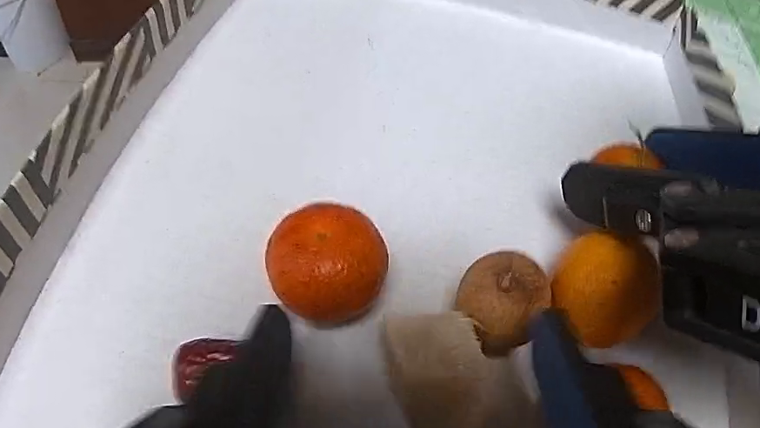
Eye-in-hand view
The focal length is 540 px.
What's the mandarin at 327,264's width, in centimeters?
About 3 centimeters, judging by the image.
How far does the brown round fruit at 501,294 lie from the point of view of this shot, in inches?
I'd say 5 inches.
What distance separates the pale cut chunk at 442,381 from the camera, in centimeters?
Around 12 centimeters.
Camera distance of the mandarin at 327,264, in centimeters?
That's 13 centimeters.
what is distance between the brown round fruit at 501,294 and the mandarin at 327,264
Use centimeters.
Just about 4 centimeters.
